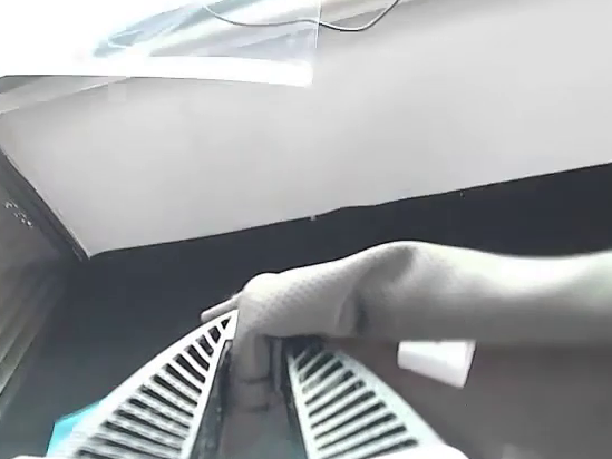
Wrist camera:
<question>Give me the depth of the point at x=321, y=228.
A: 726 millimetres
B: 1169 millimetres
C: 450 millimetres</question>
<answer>A</answer>
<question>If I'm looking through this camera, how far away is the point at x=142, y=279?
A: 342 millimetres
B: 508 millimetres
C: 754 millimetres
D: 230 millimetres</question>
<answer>C</answer>
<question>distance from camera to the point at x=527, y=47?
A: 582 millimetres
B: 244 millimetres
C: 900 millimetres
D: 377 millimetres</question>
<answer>A</answer>
